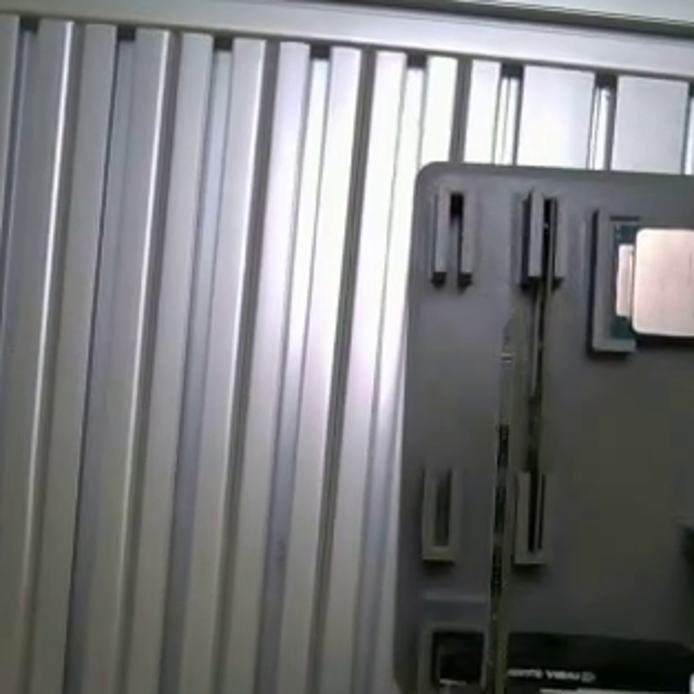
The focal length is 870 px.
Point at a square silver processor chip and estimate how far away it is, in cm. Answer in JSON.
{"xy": [679, 272], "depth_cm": 34.1}
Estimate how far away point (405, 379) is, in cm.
35.4
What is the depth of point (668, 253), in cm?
34.1
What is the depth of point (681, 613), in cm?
35.9
